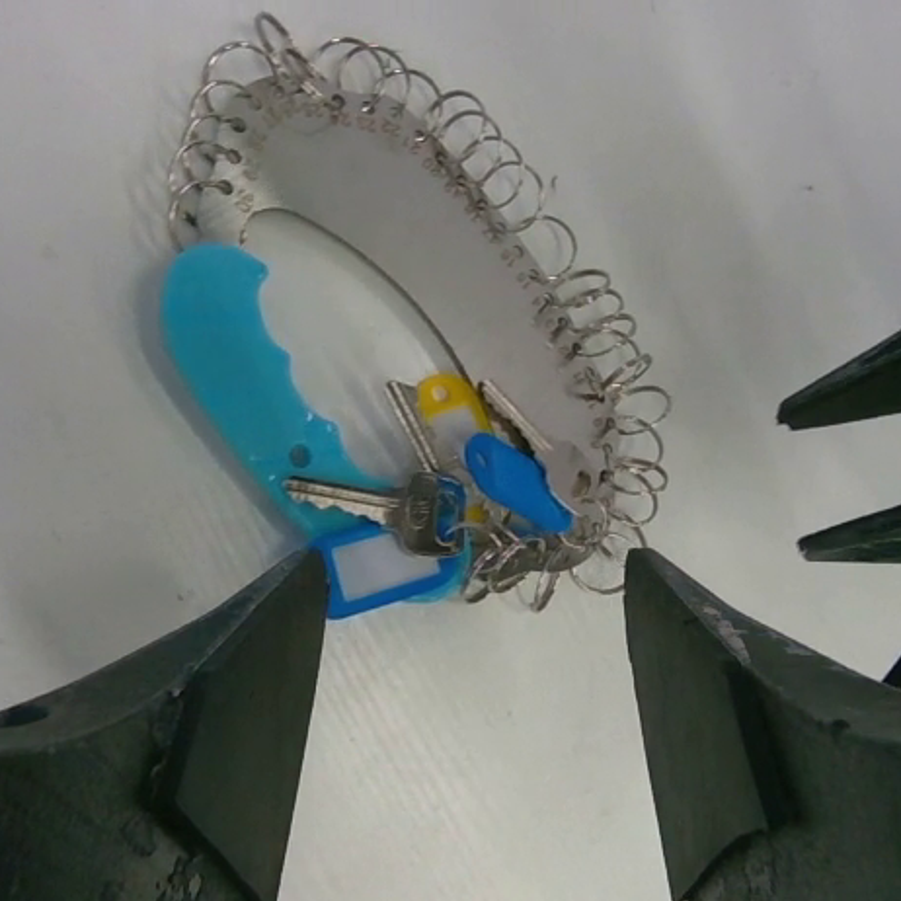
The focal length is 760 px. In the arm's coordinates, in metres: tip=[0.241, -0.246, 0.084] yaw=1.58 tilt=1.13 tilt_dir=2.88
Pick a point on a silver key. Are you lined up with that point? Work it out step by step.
Silver key: pixel (414, 511)
Where the gripper would land if it went straight down: (361, 576)
Offset right in the picture ≈ 0.014 m
Offset up in the picture ≈ 0.018 m
Picture right, in the arm's axes = (cos(yaw), sin(yaw)) = (cos(1.58), sin(1.58)) = (-0.009, 1.000)
Picture up, in the arm's axes = (-sin(yaw), cos(yaw)) = (-1.000, -0.009)
Move = offset right × picture right + offset up × picture up = 0.014 × (-0.009, 1.000) + 0.018 × (-1.000, -0.009) = (-0.018, 0.014) m
Goal = tip + move = (0.241, -0.246) + (-0.018, 0.014) = (0.223, -0.232) m
Distance to move = √((-0.018)² + 0.014²) = 0.023 m
Lined up (within 0.02 m)? 0.023 ≥ 0.02, so no
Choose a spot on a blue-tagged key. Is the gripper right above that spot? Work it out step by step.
Blue-tagged key: pixel (504, 472)
Where the gripper would land if it went straight down: (361, 576)
Offset right in the picture ≈ 0.042 m
Offset up in the picture ≈ 0.031 m
Picture right, in the arm's axes = (cos(yaw), sin(yaw)) = (cos(1.58), sin(1.58)) = (-0.009, 1.000)
Picture up, in the arm's axes = (-sin(yaw), cos(yaw)) = (-1.000, -0.009)
Move = offset right × picture right + offset up × picture up = 0.042 × (-0.009, 1.000) + 0.031 × (-1.000, -0.009) = (-0.031, 0.042) m
Goal = tip + move = (0.241, -0.246) + (-0.031, 0.042) = (0.210, -0.204) m
Distance to move = √((-0.031)² + 0.042²) = 0.052 m
Lined up (within 0.02 m)? 0.052 ≥ 0.02, so no
